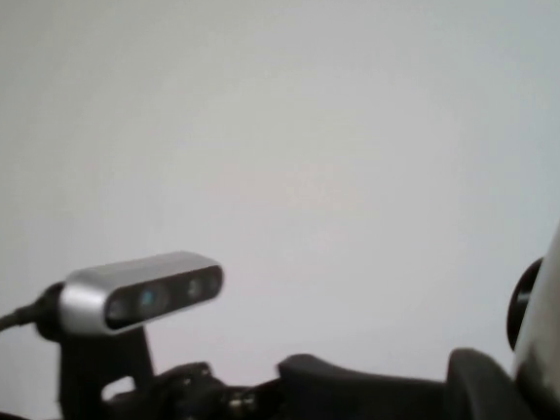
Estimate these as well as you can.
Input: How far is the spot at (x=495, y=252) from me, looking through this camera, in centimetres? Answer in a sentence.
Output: Relative to the camera, the spot at (x=495, y=252) sits at a depth of 66.4 centimetres.
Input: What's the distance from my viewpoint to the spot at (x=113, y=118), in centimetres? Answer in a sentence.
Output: Along the camera's viewing axis, the spot at (x=113, y=118) is 78.6 centimetres out.
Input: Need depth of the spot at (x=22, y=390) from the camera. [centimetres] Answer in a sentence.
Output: The z-distance from the camera to the spot at (x=22, y=390) is 85.8 centimetres.
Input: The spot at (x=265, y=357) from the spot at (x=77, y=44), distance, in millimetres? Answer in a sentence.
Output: The segment joining the spot at (x=265, y=357) and the spot at (x=77, y=44) has a length of 485 millimetres.
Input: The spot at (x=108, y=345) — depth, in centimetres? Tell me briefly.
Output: The depth of the spot at (x=108, y=345) is 24.7 centimetres.
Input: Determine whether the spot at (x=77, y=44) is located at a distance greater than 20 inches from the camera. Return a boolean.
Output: True
